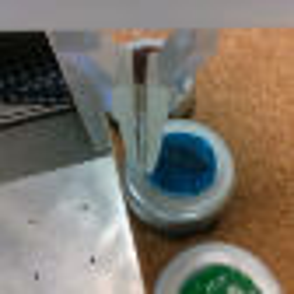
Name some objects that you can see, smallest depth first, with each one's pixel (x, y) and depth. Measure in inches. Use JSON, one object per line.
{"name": "metal cup with green contents", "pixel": [211, 267], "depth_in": 7.4}
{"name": "metal cup with blue contents", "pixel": [190, 183], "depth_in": 8.1}
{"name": "metal plate", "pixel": [61, 232], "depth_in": 26.8}
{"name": "black keyboard", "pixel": [29, 71], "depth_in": 67.8}

